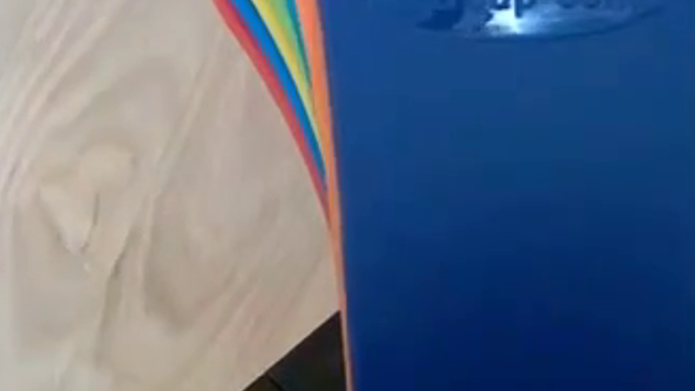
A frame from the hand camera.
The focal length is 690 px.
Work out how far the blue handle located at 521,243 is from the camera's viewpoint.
6.1cm.
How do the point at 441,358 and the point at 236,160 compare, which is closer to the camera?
The point at 441,358.
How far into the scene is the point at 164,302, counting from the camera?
18.2cm.
